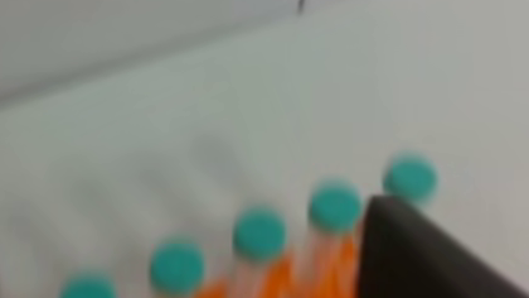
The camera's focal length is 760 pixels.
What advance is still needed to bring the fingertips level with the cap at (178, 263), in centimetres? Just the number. 13.0
